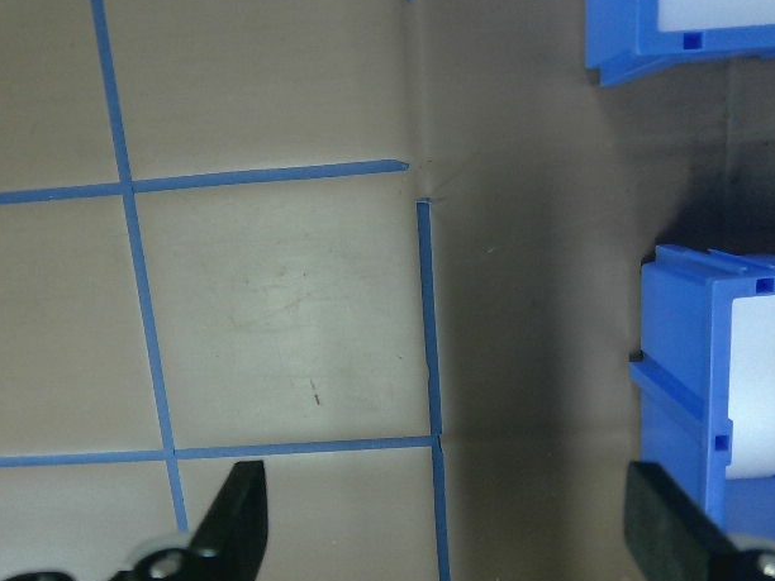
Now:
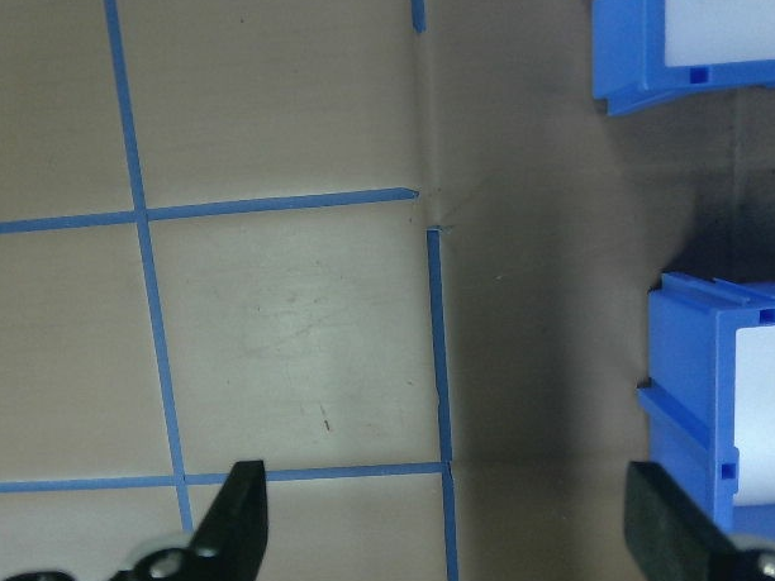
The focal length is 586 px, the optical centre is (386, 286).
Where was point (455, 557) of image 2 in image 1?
[445, 530]
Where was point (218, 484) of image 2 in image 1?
[208, 458]
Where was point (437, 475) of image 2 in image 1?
[427, 448]
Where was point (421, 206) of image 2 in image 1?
[411, 179]
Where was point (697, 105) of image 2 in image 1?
[690, 75]
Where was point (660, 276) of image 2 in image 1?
[653, 248]
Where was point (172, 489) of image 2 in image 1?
[162, 463]
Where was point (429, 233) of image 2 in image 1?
[419, 205]
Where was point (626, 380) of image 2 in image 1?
[617, 353]
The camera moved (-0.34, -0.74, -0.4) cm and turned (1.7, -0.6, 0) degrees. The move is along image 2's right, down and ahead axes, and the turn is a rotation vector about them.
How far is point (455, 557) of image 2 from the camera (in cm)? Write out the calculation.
In image 1: (445, 530)
Lens distortion: small
With the camera's turn undone = (445, 530) rotated by (-1.7, 0.6, 0) degrees = (452, 551)
Disparity in y = 551 - 557 = -6 px, too small to triangulate
Depth ≈ 52.4 cm
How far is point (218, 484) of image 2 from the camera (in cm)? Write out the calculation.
In image 1: (208, 458)
Lens distortion: small
With the camera's turn undone = (208, 458) rotated by (-1.7, 0.6, 0) degrees = (213, 476)
Disparity in y = 476 - 484 = -8 px, too small to triangulate
Depth ≈ 52.6 cm
